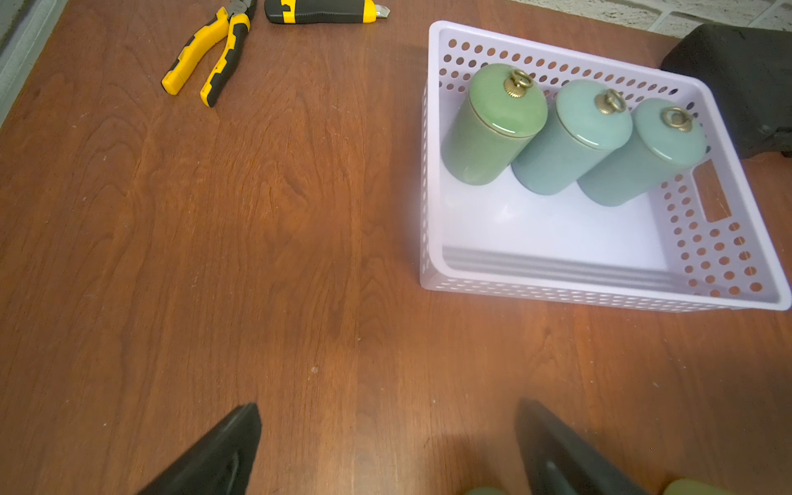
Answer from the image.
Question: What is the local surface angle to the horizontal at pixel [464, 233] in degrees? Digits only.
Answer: 1

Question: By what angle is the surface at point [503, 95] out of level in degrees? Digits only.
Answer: 15

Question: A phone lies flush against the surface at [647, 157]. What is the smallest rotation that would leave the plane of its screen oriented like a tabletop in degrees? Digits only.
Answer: 85

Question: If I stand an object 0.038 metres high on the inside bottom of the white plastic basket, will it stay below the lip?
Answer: Yes.

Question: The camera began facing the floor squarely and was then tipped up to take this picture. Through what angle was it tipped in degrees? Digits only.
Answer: 23

